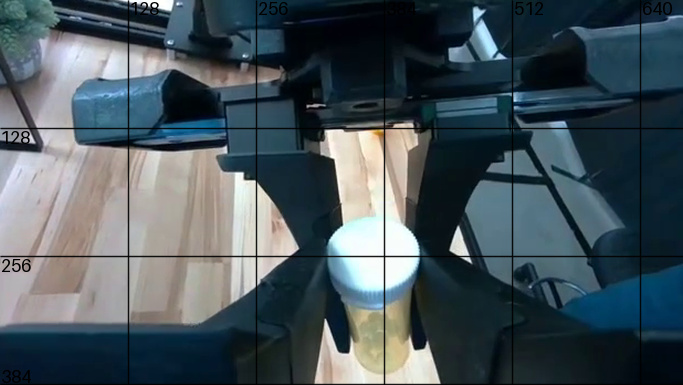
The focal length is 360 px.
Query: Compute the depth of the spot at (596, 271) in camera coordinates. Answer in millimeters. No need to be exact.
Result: Roughly 1050 millimetres.
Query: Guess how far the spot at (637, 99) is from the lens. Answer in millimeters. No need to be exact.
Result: I'd estimate 114 millimetres.
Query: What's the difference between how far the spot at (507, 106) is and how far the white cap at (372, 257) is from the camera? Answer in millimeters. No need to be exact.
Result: 23 millimetres.
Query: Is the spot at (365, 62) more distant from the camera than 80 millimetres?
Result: yep
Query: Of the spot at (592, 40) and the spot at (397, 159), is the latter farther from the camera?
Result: yep
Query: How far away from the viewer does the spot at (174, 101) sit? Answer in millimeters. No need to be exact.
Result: Approximately 118 millimetres.
